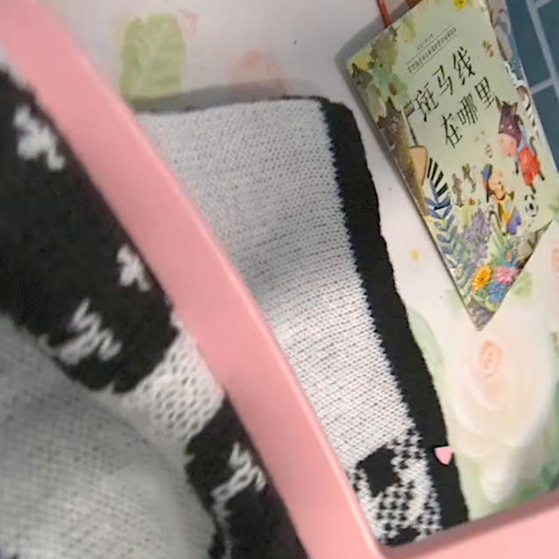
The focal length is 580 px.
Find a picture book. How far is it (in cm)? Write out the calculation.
Pixel: (447, 98)
Edge pixels: (407, 13), (528, 256)
Apparent size = sqrt((528 - 407)^2 + (256 - 13)^2) = 271 px
Physical size ≈ 18.6 cm
Distance = focal length * physical size / apparent size = 580 * 18.6 / 271 = 39.8 cm
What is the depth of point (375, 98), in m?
0.343
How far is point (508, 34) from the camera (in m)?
0.482
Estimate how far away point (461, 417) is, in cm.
36.9
